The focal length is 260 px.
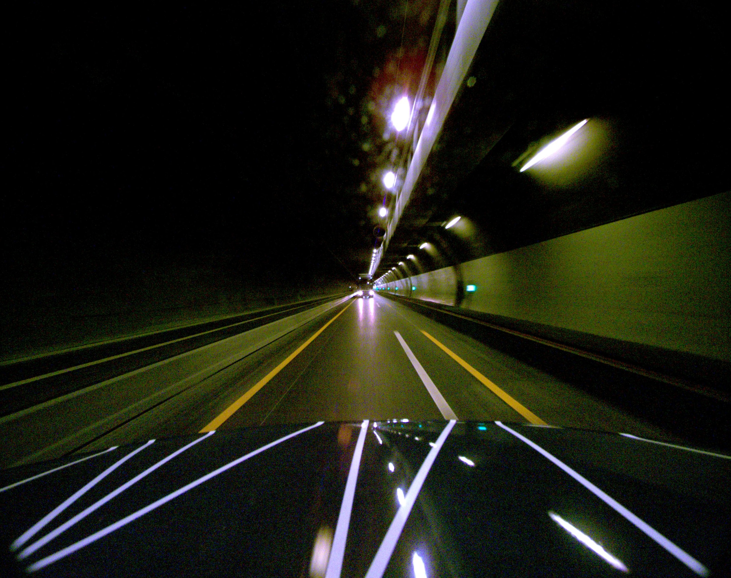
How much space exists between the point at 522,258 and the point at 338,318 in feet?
30.7

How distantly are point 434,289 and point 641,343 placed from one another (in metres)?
19.5

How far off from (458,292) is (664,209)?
531 inches

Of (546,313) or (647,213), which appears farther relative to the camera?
(546,313)

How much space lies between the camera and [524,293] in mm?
10643

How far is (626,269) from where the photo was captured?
636 centimetres

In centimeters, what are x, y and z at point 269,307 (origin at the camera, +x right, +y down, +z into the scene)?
(-928, 144, 2445)

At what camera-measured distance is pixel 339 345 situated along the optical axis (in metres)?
7.57

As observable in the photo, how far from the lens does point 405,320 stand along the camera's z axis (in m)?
13.2

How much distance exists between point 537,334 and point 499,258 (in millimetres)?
4858

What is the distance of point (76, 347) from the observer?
8.09 meters

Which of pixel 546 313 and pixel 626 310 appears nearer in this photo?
pixel 626 310

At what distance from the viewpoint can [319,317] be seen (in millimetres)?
15080

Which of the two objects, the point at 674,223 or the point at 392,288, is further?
the point at 392,288

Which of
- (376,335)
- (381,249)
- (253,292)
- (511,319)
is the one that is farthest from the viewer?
(381,249)

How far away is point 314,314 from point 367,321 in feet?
10.1

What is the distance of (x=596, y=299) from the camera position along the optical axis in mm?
7277

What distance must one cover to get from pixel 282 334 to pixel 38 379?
5.19 meters

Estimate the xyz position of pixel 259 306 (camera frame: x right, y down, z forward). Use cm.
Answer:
(-986, 135, 2357)

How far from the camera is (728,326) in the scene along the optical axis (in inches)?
180

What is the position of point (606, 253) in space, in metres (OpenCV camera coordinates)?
(6.36, -1.02, 6.81)

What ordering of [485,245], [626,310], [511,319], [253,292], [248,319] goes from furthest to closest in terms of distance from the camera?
[253,292], [248,319], [485,245], [511,319], [626,310]

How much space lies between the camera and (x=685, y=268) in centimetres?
519
